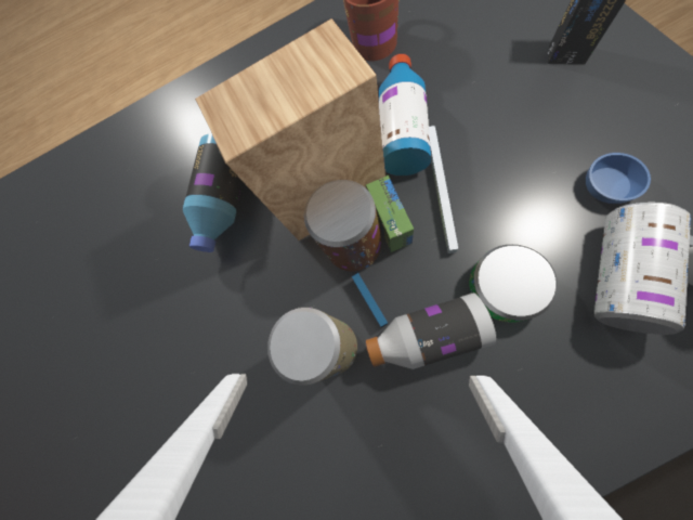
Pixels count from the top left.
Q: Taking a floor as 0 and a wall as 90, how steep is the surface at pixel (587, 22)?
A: 90°.
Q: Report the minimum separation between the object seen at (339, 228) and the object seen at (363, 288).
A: 7 millimeters.
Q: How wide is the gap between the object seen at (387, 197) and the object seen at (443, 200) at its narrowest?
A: 42 millimeters.
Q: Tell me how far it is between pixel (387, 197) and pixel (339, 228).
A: 94 millimeters.
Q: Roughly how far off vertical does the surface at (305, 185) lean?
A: 0°.
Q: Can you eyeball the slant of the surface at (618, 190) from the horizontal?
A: 0°.
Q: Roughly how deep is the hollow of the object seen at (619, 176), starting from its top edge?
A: 19 millimeters.
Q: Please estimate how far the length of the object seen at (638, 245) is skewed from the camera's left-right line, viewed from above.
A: 73°.
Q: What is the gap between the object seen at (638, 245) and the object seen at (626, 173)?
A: 19 millimeters.
